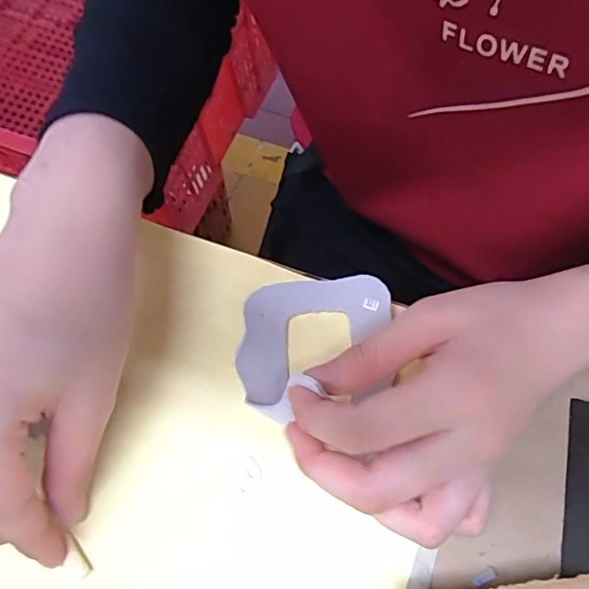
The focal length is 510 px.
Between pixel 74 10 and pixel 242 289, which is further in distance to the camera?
pixel 74 10

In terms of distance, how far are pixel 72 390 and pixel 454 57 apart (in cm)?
21.6

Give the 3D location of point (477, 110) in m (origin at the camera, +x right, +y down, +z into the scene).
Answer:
(0.093, -0.089, 0.255)

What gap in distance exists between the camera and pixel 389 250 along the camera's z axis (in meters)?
0.402

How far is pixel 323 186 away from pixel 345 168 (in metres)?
0.065

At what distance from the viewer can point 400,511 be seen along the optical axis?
176mm

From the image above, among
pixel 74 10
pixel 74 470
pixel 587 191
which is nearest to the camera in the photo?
pixel 74 470

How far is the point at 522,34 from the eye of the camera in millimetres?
216

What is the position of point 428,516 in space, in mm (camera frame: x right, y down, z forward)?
(50, 82, 174)

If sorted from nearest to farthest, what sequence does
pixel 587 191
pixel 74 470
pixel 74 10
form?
1. pixel 74 470
2. pixel 587 191
3. pixel 74 10

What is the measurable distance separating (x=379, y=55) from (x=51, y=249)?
6.86 inches

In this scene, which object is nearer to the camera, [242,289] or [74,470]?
[74,470]

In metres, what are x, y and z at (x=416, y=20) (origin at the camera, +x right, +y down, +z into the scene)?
(0.058, -0.119, 0.240)

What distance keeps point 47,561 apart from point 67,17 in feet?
3.226

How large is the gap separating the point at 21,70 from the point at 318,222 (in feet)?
2.377

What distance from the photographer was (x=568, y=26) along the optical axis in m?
0.203

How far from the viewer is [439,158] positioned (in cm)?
28.3

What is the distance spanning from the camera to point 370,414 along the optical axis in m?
0.171

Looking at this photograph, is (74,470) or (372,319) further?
(372,319)

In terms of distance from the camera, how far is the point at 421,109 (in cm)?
27.3

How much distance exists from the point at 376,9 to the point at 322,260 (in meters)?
0.205

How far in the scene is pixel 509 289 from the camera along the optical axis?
21.1cm

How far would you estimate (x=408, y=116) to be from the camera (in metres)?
0.279
